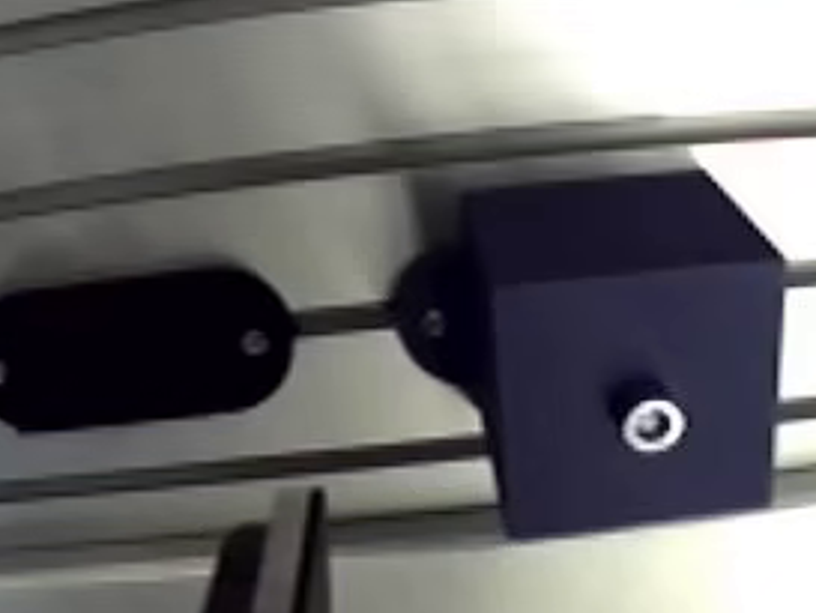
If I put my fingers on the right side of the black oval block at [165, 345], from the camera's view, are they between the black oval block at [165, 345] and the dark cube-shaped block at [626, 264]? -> yes
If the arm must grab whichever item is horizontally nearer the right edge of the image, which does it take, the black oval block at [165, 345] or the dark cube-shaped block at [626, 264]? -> the dark cube-shaped block
